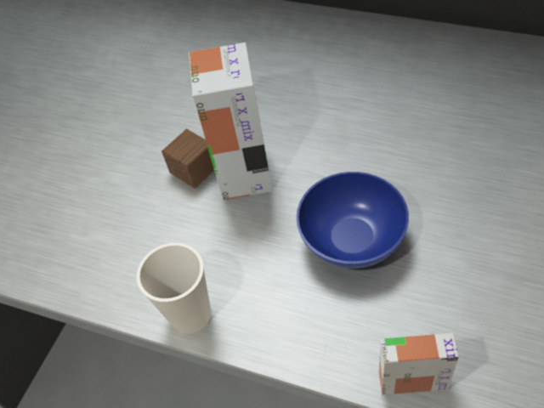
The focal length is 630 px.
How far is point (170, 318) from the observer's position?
70.2cm

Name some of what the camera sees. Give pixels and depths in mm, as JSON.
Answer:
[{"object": "box", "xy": [417, 363], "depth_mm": 606}, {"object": "cup", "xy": [172, 280], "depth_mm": 738}, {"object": "bowl", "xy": [352, 219], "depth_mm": 807}, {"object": "cube", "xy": [189, 158], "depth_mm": 838}]

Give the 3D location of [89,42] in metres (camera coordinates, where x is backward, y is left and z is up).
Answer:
(-1.086, 0.311, 0.275)

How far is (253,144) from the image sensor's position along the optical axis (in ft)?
2.538

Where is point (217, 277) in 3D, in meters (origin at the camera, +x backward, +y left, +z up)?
(-0.783, 0.068, -0.091)

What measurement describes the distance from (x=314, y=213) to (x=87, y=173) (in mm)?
341

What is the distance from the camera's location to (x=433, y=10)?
1.034m

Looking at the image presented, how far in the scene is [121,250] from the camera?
82.4 cm

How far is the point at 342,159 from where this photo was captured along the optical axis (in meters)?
0.873

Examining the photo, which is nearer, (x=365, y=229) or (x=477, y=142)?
(x=365, y=229)

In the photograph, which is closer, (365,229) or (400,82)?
(365,229)

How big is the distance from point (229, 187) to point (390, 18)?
433 mm

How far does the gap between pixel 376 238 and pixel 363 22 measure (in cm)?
42.8

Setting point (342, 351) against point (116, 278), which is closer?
point (342, 351)

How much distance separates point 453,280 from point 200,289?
0.986 feet

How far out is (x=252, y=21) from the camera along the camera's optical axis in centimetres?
107.3

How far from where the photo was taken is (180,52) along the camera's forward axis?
1.046 metres

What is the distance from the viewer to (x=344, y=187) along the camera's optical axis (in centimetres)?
80.9
